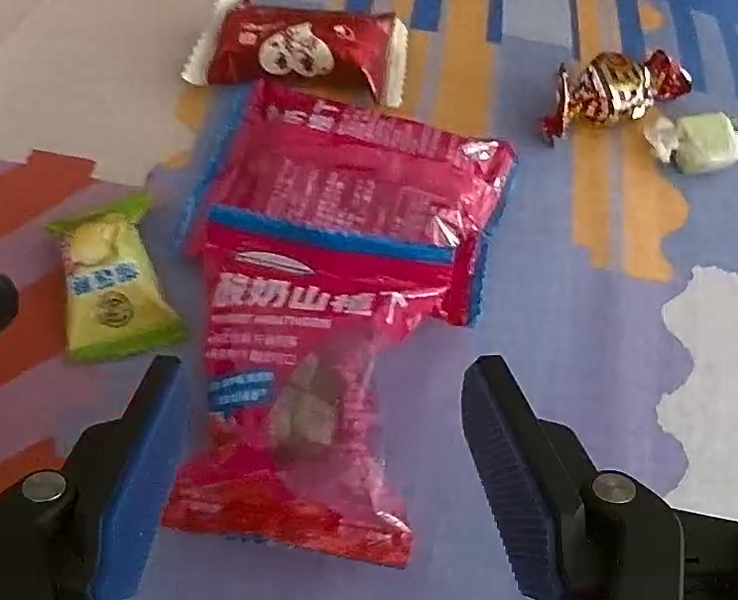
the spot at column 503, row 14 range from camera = 7.6 in
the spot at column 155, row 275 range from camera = 5.9 in
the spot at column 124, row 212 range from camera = 6.0 in
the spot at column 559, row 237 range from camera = 6.5 in
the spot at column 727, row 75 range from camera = 7.4 in
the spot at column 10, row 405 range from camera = 5.6 in
